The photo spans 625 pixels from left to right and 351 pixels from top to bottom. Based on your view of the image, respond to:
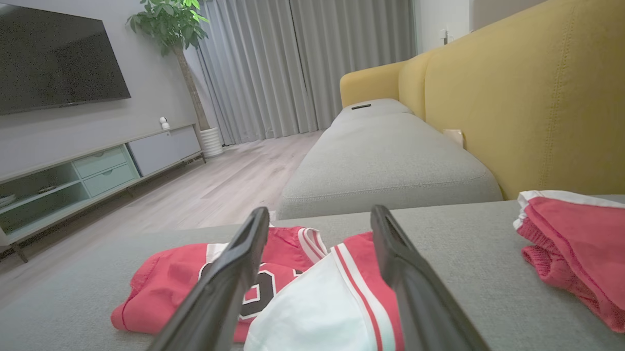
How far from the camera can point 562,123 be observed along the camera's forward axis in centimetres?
44.0

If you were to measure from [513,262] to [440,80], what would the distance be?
3.516 ft

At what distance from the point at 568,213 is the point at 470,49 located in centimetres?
77.3

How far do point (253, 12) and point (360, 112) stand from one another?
2.697 m

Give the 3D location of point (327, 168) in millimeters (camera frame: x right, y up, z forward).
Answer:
(43, 19, 740)

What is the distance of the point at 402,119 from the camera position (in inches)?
49.30

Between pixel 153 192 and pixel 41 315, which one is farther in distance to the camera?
pixel 153 192

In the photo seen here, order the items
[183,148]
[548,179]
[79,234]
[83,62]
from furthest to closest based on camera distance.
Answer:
[183,148], [83,62], [79,234], [548,179]

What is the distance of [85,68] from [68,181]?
1066mm

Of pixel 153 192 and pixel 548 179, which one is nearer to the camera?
pixel 548 179

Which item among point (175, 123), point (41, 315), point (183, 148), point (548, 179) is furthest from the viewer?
point (175, 123)

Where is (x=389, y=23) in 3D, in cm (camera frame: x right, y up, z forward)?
(96.6, 191.3, 327.5)

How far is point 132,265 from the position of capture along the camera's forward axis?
40.6 centimetres

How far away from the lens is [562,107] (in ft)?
1.420

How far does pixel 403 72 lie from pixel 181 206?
2.091 metres

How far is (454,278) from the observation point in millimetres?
240

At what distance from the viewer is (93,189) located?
188.0 cm

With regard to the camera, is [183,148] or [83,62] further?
[183,148]

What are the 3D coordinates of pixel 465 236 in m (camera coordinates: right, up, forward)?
(0.190, -0.075, 0.304)

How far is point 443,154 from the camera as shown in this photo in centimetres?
69.2

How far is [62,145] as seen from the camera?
6.543ft

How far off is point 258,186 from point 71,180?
4.390 feet

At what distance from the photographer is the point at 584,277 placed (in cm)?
17.0
